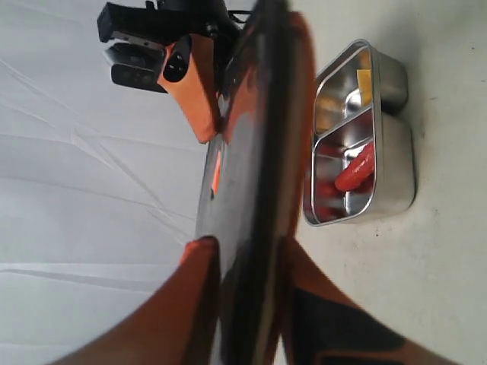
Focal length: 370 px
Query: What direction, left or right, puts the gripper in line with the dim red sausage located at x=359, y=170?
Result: right
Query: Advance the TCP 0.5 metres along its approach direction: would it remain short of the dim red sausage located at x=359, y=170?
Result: No
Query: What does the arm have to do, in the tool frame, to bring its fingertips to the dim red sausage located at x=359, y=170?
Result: Right by 0.145 metres, down by 0.100 metres, forward by 0.339 metres
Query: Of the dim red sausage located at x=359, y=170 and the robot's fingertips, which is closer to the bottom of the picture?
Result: The robot's fingertips
